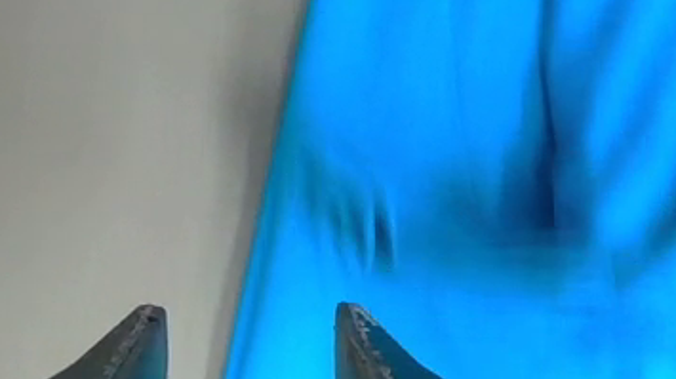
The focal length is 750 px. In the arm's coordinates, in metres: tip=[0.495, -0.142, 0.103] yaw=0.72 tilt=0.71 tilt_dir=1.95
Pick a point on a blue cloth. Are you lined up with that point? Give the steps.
Blue cloth: pixel (539, 56)
Going straight down, the gripper lands at: (179, 237)
Offset right in the picture ≈ 0.111 m
Offset up in the picture ≈ 0.053 m
Picture right, in the arm's axes = (cos(yaw), sin(yaw)) = (cos(0.72), sin(0.72)) = (0.752, 0.659)
Picture up, in the arm's axes = (-sin(yaw), cos(yaw)) = (-0.659, 0.752)
Move = offset right × picture right + offset up × picture up = 0.111 × (0.752, 0.659) + 0.053 × (-0.659, 0.752) = (0.049, 0.113) m
Goal = tip + move = (0.495, -0.142) + (0.049, 0.113) = (0.544, -0.029) m
Distance to move = √(0.049² + 0.113²) = 0.123 m
Lined up (within 0.02 m)? 0.123 ≥ 0.02, so no
